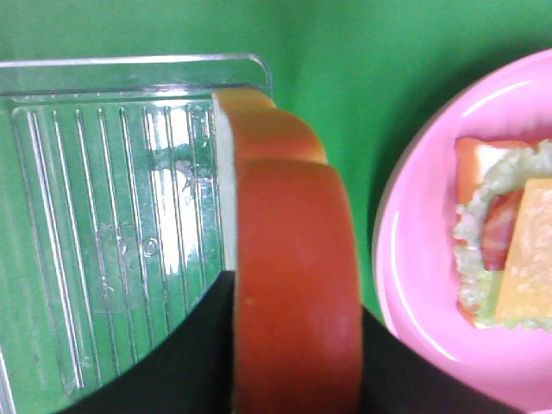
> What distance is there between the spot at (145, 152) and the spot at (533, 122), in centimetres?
distance from the spot at (145, 152) to the spot at (533, 122) is roughly 21.1 centimetres
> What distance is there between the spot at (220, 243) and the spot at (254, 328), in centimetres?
distance from the spot at (220, 243) to the spot at (254, 328) is roughly 18.1 centimetres
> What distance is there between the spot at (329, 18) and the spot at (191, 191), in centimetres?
distance from the spot at (329, 18) to the spot at (191, 191) is roughly 11.5 centimetres
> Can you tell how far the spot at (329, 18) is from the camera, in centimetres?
In this image, the depth of the spot at (329, 18) is roughly 21.9 centimetres.
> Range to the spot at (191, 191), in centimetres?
The distance from the camera to the spot at (191, 191) comes out to 23.2 centimetres.
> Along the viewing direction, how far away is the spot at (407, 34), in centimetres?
The distance from the camera to the spot at (407, 34) is 22.4 centimetres.
